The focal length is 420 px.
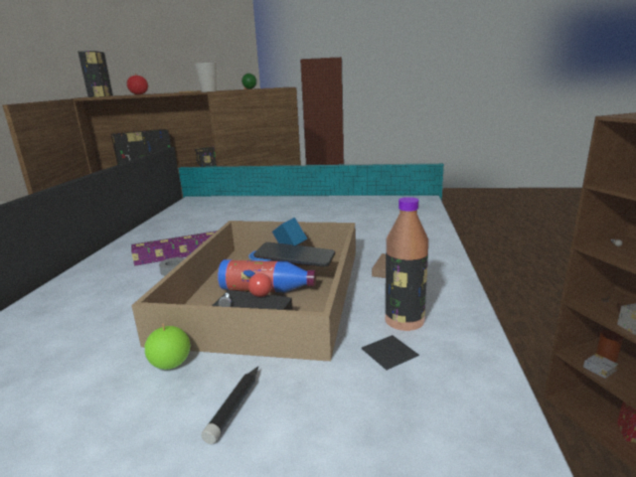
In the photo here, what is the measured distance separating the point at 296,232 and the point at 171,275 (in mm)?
265

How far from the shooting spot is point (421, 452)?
45.4cm

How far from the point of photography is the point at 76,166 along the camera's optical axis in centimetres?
158.9

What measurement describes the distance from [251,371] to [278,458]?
138 millimetres

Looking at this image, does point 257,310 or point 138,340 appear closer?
point 257,310

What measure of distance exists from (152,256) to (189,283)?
226 millimetres

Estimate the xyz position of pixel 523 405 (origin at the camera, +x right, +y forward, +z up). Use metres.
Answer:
(0.249, 0.511, -0.203)

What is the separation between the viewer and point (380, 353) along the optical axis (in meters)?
0.61

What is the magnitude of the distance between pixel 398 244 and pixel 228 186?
3.262 feet

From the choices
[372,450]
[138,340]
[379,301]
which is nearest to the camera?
[372,450]

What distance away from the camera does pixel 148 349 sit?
582 millimetres

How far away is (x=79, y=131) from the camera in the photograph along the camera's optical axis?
164.6cm

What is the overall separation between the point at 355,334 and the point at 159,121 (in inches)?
63.28

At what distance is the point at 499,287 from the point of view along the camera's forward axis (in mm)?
2710

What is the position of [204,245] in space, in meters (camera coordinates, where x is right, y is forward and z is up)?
(-0.230, 0.851, -0.015)

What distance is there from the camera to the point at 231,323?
0.61 m

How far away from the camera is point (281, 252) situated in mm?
825

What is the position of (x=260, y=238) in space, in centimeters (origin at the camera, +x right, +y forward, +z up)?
(-13.4, 99.2, -0.1)

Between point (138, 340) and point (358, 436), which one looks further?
point (138, 340)

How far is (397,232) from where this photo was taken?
0.63m

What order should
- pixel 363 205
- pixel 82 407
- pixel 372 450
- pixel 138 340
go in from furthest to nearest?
pixel 363 205, pixel 138 340, pixel 82 407, pixel 372 450

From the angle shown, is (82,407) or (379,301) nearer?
(82,407)

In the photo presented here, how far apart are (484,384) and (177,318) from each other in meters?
0.44
